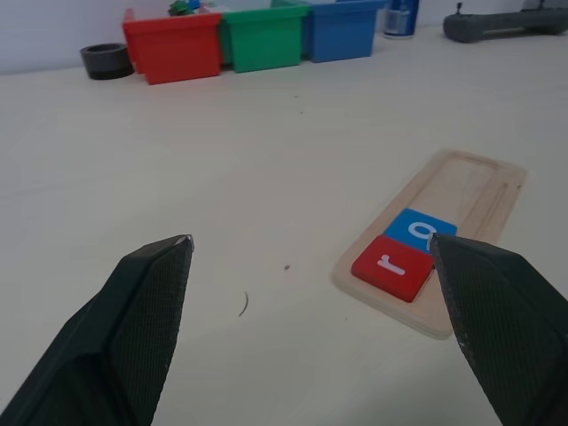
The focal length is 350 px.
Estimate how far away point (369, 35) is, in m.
0.514
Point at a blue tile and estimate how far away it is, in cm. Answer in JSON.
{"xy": [413, 226], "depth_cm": 18.8}
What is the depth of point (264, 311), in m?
0.157
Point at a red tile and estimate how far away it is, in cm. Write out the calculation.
Position in the image: (393, 266)
Opposite edges: (364, 251), (424, 281)
Span in the image = sqrt((424 - 364)^2 + (281 - 251)^2) = 67 px
Real span: about 3.1 cm
Depth = focal length * real span / span in the image = 350 * 3.1 / 67 = 16.2 cm
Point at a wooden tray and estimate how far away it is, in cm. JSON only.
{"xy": [466, 190], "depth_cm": 22.7}
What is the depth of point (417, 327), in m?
0.147
